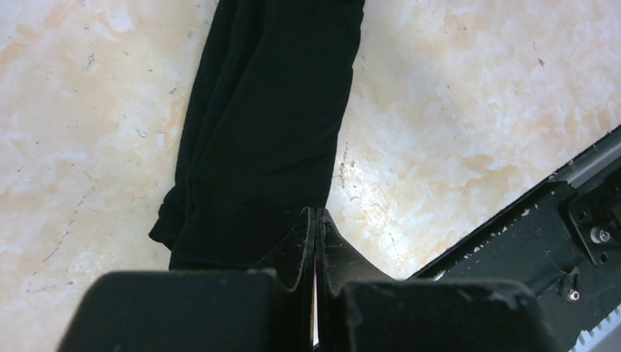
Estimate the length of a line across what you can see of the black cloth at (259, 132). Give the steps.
Real size ~ 9.8 cm
Opposite edges: (187, 111), (334, 154)
Apparent size = sqrt((334 - 187)**2 + (154 - 111)**2) = 153 px
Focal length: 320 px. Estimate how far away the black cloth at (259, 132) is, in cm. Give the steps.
Distance = focal length * real size / apparent size = 320 * 9.8 / 153 = 20.5 cm
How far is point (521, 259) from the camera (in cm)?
25.1
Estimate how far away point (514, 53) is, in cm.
25.9
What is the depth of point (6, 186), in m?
0.180
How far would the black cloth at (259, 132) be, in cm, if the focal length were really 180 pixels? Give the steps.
Distance = focal length * real size / apparent size = 180 * 9.8 / 153 = 11.5 cm
